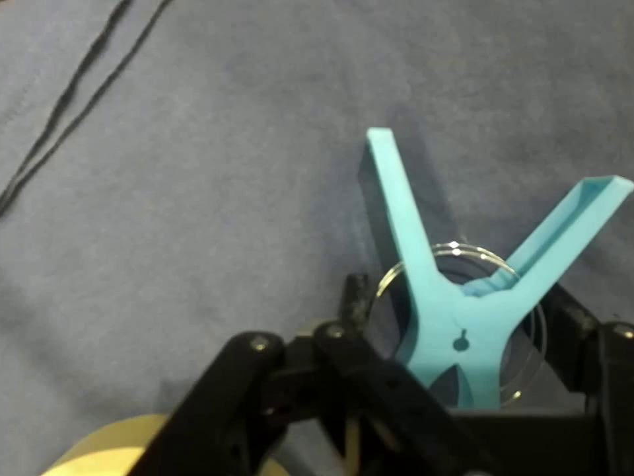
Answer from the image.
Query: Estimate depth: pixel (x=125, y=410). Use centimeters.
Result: 18.9 cm
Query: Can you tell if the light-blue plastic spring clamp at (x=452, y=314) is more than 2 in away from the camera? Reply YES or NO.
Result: YES
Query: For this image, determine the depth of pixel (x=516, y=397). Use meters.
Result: 0.173 m
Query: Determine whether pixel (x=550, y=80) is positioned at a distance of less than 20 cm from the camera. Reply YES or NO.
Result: YES
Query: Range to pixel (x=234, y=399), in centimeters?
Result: 9.8 cm
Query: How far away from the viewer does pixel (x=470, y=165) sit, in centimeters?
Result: 16.6 cm
